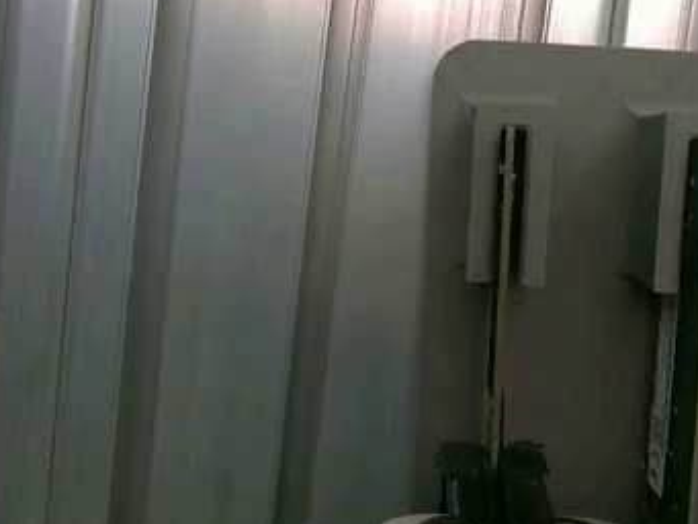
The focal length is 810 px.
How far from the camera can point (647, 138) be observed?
0.160 m

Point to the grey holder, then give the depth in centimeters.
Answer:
(578,375), 17.7 centimeters

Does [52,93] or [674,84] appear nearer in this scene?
[674,84]

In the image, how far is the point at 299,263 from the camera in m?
0.188

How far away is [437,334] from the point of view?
0.183 meters

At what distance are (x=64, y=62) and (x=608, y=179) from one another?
0.126 m

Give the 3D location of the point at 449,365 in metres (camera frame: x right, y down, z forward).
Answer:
(0.023, 0.023, 0.183)

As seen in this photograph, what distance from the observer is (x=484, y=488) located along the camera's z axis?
0.125 metres

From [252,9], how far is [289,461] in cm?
10.5

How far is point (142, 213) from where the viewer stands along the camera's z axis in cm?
19.1

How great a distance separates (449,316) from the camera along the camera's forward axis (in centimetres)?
18.2

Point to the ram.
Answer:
[496, 334]

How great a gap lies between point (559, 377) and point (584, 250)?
0.029 meters

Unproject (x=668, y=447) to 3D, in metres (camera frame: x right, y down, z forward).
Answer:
(0.065, 0.038, 0.161)

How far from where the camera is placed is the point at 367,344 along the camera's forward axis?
0.615 ft

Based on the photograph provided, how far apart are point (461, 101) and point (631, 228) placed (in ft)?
0.152

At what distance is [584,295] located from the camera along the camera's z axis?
0.175 metres
